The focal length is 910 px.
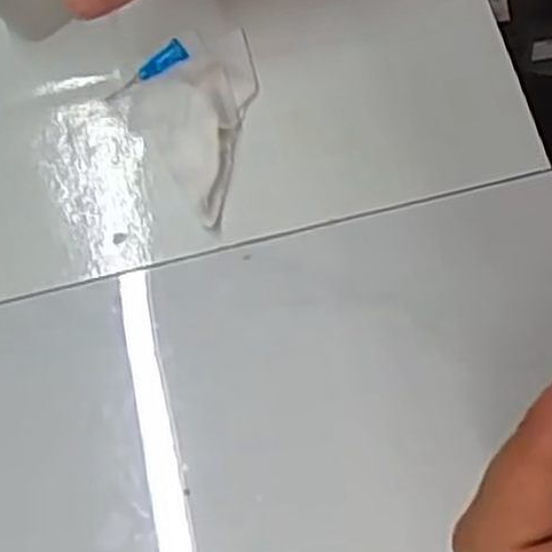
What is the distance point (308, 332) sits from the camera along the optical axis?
27.6 cm

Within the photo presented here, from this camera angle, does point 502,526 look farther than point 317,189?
No

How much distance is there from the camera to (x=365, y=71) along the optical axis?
30.2cm

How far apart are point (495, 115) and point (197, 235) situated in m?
0.10

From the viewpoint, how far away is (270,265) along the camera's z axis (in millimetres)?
282

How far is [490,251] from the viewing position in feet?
0.92

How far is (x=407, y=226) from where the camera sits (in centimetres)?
28.4

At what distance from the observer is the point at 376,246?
28.2cm

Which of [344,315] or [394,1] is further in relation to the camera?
[394,1]

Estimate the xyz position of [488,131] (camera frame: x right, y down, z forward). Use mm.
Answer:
(70, -47, 293)

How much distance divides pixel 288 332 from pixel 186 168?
0.06 metres

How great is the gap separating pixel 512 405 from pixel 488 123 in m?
0.09

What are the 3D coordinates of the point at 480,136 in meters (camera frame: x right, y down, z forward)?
(0.067, -0.045, 0.293)

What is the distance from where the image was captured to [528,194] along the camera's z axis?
0.933ft

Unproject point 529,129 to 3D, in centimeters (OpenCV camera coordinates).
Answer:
(8.4, -4.8, 29.4)

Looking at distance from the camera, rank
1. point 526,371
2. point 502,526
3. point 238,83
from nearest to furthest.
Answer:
1. point 502,526
2. point 526,371
3. point 238,83

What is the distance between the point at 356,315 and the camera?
0.908ft

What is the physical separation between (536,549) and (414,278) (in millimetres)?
135

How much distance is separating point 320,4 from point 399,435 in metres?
0.15

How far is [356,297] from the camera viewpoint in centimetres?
27.8

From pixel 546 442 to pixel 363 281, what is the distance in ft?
0.42

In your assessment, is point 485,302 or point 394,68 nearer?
point 485,302

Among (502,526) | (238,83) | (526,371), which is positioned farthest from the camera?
(238,83)
